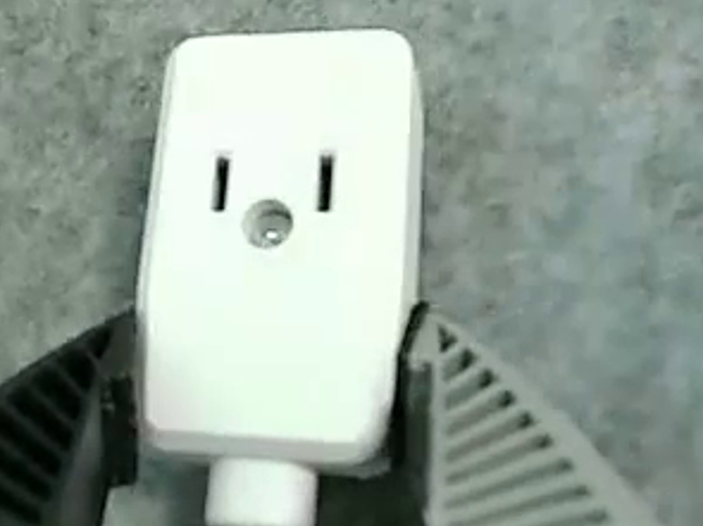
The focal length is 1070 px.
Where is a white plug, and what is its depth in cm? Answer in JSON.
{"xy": [275, 291], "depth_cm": 11.7}
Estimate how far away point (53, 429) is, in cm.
10.8
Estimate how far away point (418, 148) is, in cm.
12.3
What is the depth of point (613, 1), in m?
0.13
